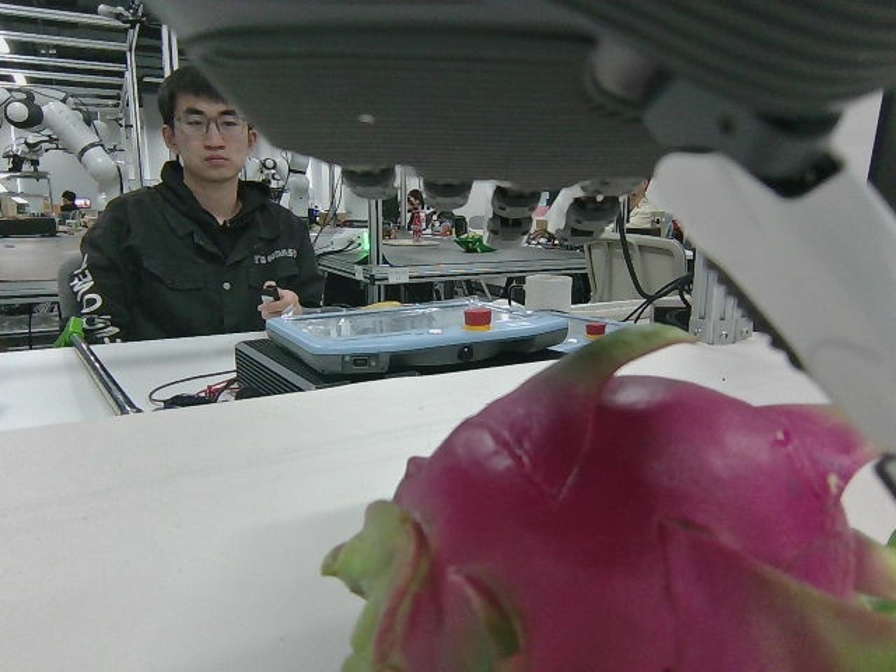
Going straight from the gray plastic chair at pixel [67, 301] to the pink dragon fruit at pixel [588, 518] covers 54.6 inches.
